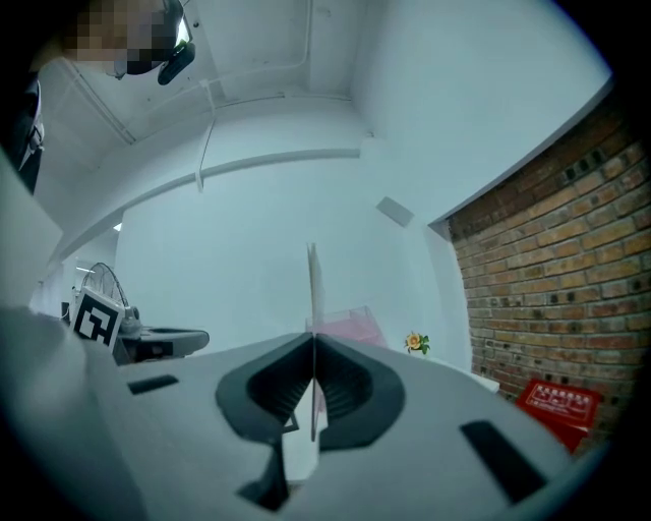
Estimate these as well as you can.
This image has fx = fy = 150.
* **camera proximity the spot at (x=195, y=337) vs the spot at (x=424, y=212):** The spot at (x=195, y=337).
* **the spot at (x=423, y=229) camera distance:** 0.762m.
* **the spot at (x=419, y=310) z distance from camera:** 0.806m.
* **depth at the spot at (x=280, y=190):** 0.909m.
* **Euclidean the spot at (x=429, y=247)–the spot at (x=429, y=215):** 0.176m.
